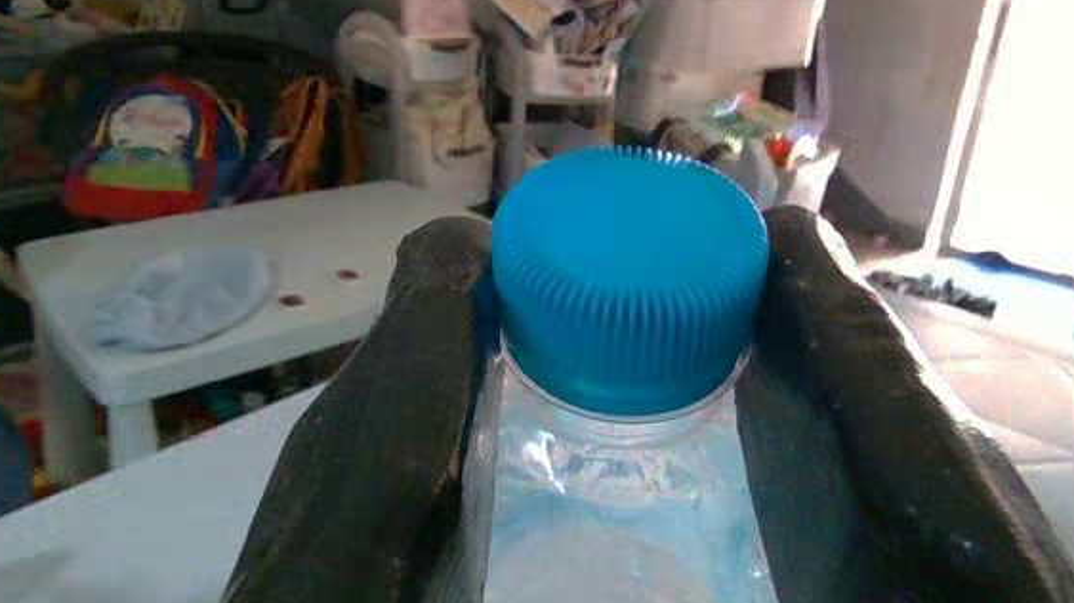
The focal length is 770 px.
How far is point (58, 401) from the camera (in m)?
1.172
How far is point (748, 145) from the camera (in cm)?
140.3
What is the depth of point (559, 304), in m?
0.076
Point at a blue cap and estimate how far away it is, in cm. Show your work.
Position in the image: (632, 254)
Endpoints: (496, 282), (762, 282)
Apparent span = 762 - 496 = 266 px
Physical span: about 2.7 cm
Depth = focal length * physical span / apparent span = 770 * 2.7 / 266 = 7.8 cm
